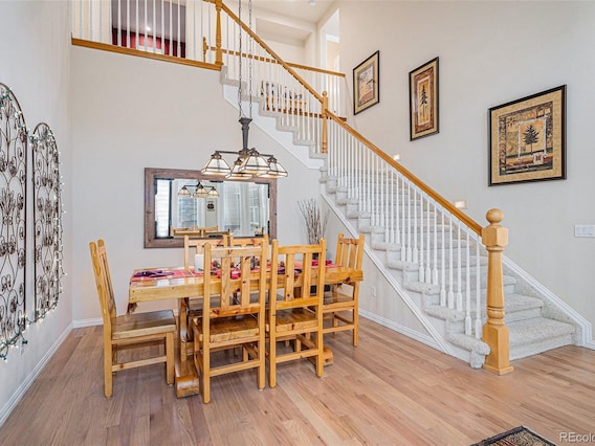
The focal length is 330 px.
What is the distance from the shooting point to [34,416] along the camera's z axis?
1.99 meters

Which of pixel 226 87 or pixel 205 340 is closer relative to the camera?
pixel 205 340

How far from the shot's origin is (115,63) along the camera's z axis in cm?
399

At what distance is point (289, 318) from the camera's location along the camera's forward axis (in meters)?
2.59

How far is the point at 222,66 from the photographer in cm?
451

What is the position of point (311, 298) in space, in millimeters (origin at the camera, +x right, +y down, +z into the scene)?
(107, 591, 2539)

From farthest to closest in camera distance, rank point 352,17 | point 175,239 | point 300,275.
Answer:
point 352,17, point 175,239, point 300,275

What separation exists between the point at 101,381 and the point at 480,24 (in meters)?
5.32

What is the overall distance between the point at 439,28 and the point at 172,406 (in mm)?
5273

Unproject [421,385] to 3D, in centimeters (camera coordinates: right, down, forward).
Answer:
(90, 118, 238)

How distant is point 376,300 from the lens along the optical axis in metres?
3.88

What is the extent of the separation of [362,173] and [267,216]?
1493 mm

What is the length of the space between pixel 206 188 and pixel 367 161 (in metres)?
2.15

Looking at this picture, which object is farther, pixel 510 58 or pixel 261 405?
pixel 510 58

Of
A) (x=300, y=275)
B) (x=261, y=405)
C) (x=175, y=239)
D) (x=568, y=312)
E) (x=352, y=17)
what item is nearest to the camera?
(x=261, y=405)

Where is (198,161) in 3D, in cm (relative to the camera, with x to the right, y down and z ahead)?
(-133, -82, 435)

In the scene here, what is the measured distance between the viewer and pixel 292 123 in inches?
200

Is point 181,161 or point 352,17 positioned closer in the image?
point 181,161

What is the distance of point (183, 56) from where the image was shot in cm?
740

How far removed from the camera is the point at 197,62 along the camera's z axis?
439cm

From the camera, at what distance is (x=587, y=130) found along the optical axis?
9.82ft

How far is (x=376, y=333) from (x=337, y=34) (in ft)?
23.2

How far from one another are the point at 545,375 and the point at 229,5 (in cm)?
794
